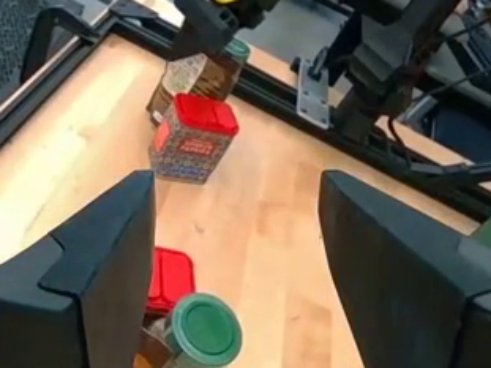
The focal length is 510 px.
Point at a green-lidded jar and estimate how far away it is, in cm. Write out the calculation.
Pixel: (202, 329)
Endpoints: (165, 338), (237, 354)
Apparent size = √((237 - 165)² + (354 - 338)²) = 74 px
True size ≈ 4.2 cm
Depth = focal length · true size / apparent size = 510 · 4.2 / 74 = 28.9 cm
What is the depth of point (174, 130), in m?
0.504
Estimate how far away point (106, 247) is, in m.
0.072
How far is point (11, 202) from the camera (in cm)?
42.9
